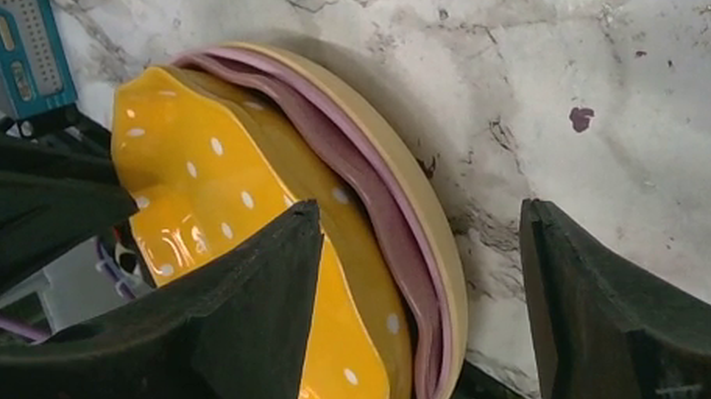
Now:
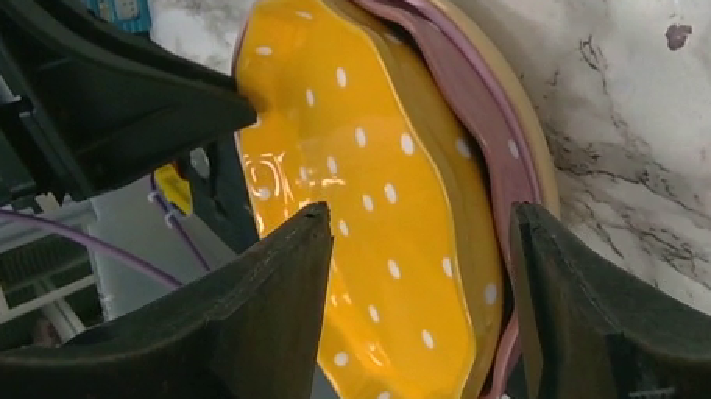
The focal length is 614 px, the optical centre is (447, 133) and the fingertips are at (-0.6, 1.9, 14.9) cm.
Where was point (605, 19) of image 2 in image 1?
[510, 100]
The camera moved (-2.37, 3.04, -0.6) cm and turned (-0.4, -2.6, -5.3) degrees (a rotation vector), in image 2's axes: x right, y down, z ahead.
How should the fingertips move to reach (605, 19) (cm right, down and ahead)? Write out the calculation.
In image 1: (510, 100)
Lens distortion: small
Without the rotation = (510, 100) rotated by (0.4, 2.6, 5.3) degrees = (541, 103)
Disparity in y = 103 - 19 = 84 px
Pixels from centre = 103 - 133 = -30 px
Depth = (focal length * move down - pixels from centre * move ahead) / disparity = (614 * 3.04 - (-30) * (-0.6)) / 84 = (1866.56 - 18) / 84 = 1848.56 / 84 = 22.0 cm
Right of the camera = (x - centre x) * depth / focal length = (605 - 447) * 22.0 / 614 = 5.7 cm
Down from the camera = (y - centre y) * depth / focal length = (19 - 133) * 22.0 / 614 = -4.1 cm
Offset = (right, down, depth) - fingertips = (5.7, -4.1, 22.0) - (-0.6, 1.9, 14.9) = (6.3, -6.0, 7.1) cm
Between the fingers? no
